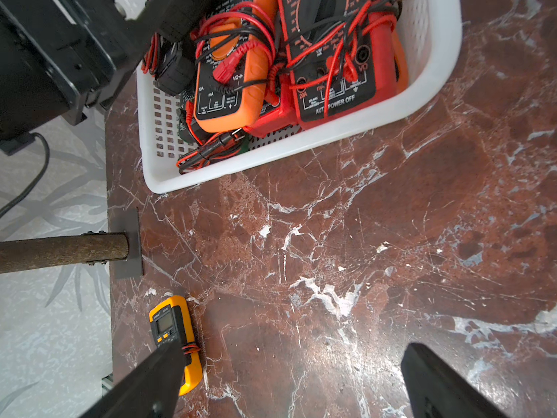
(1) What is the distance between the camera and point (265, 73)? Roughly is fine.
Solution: The camera is separated from point (265, 73) by 0.23 m.
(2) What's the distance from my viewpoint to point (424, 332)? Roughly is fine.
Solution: The depth of point (424, 332) is 0.22 m.
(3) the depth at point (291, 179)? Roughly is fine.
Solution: Point (291, 179) is at a depth of 0.32 m.
